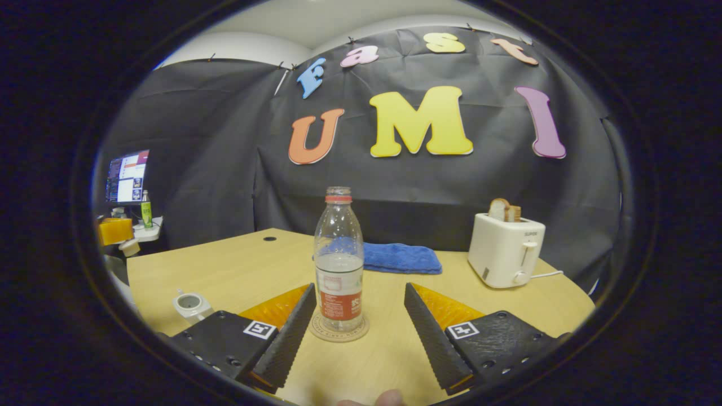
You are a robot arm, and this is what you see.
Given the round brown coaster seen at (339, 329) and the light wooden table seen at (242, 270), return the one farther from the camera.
light wooden table
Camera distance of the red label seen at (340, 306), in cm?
19.2
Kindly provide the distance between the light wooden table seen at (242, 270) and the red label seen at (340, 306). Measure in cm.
31.1
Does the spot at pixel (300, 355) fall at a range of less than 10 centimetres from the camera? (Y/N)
N.
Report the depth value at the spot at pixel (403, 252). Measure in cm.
49.6
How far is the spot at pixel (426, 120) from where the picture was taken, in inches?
20.0
